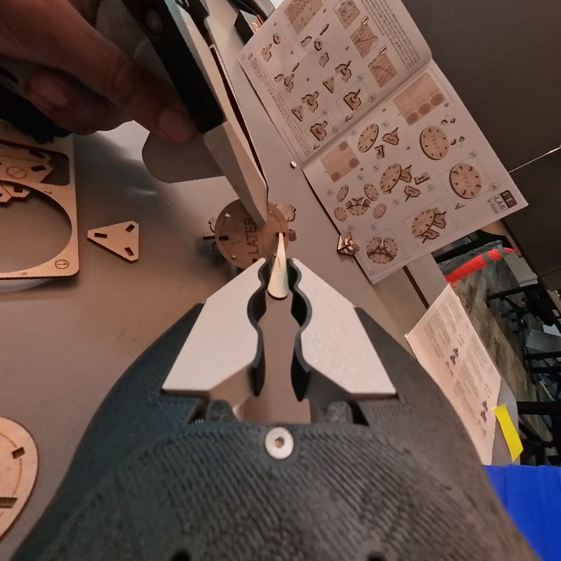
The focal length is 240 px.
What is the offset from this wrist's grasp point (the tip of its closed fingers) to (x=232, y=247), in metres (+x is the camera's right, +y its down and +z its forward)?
(-0.035, -0.009, 0.016)

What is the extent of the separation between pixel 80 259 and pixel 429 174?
1.073ft

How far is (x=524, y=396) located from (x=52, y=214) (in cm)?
434.6

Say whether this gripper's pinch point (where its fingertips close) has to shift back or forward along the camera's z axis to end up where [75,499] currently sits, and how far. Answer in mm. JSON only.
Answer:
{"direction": "back", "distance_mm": 107}

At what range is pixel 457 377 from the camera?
37.4 cm

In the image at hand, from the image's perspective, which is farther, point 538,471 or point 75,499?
point 538,471

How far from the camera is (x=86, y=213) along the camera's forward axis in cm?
14.7

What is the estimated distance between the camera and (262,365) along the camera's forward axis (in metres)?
0.078

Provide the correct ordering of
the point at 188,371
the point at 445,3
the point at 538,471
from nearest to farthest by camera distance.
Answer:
the point at 188,371 < the point at 538,471 < the point at 445,3

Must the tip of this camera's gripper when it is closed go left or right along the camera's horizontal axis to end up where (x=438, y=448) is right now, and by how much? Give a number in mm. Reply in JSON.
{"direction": "right", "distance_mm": 35}

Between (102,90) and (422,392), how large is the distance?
17.1 cm

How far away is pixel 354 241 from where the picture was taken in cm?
31.2

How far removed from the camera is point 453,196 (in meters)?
0.258

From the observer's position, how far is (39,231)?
0.130 meters

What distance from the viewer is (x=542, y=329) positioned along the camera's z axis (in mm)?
3862

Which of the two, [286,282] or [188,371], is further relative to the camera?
[286,282]

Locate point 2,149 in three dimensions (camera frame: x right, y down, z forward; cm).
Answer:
(-15.3, -7.2, 13.0)

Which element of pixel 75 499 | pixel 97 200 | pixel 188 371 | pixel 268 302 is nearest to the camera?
pixel 75 499

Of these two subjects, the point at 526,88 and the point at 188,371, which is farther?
the point at 526,88

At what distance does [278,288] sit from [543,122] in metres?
0.329

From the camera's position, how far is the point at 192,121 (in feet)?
0.382

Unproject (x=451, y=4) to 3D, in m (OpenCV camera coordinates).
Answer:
(0.182, -0.294, 0.251)

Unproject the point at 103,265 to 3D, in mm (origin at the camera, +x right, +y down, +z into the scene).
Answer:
(-107, -9, 143)

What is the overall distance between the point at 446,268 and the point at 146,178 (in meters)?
2.264

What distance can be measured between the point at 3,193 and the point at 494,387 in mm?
693

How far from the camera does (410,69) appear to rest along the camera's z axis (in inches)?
9.88

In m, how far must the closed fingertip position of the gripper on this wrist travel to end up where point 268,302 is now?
0.064
